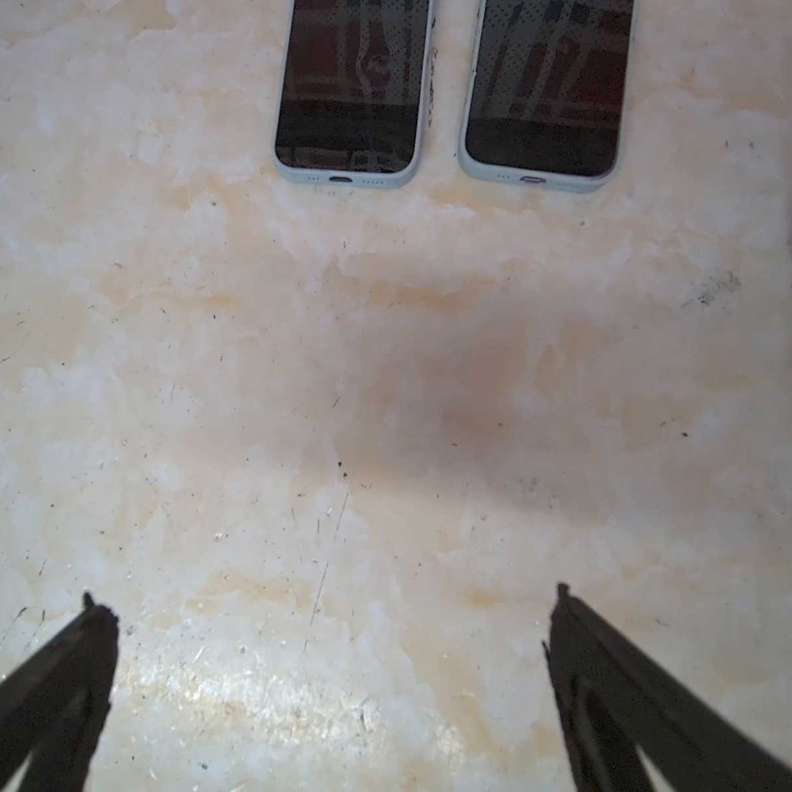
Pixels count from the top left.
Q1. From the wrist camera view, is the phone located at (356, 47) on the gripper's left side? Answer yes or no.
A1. no

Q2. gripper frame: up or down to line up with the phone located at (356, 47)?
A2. up

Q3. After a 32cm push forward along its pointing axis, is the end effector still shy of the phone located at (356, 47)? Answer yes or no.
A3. no

